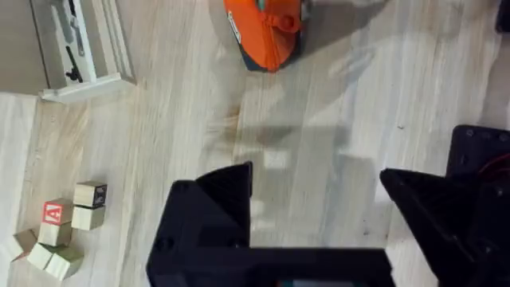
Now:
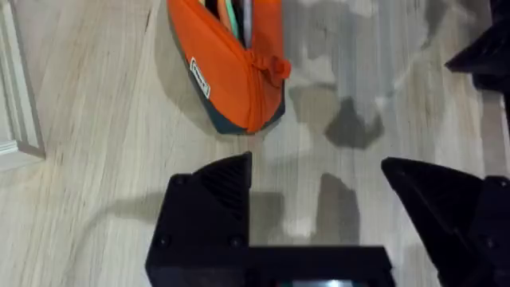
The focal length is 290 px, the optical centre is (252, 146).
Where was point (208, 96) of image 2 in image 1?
[240, 41]
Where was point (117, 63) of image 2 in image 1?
[178, 14]
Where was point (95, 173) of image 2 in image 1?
[166, 96]
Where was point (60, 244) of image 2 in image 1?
[148, 139]
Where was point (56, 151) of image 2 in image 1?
[142, 80]
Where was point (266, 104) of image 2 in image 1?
[278, 50]
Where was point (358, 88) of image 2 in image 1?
[372, 33]
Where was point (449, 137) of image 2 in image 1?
[453, 79]
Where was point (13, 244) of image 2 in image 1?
[122, 136]
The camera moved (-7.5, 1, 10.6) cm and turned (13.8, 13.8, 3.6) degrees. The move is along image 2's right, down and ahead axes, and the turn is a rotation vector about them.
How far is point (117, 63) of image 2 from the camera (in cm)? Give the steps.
In image 1: (178, 14)
Lens distortion: small
Without the rotation = (178, 14) rotated by (-13.8, -13.8, -3.6) degrees = (100, 90)
Parallax in y = 90 - 63 = 27 px
Pixels from centre = 90 - 146 = -56 px
Depth = (focal length * move down - pixels from centre * move ahead) / parallax = (290 * 1 - (-56) * 10.6) / 27 = (290 - (-593.6)) / 27 = 883.6 / 27 = 32.7 cm
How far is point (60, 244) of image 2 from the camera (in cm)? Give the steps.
In image 1: (148, 139)
Lens distortion: small
Without the rotation = (148, 139) rotated by (-13.8, -13.8, -3.6) degrees = (57, 224)
Parallax in y = 224 - 244 = -20 px
Pixels from centre = 224 - 146 = 78 px
Depth = (focal length * move down - pixels from centre * move ahead) / parallax = (290 * 1 - 78 * 10.6) / (-20) = (290 - 826.8) / (-20) = -536.8 / (-20) = 26.8 cm
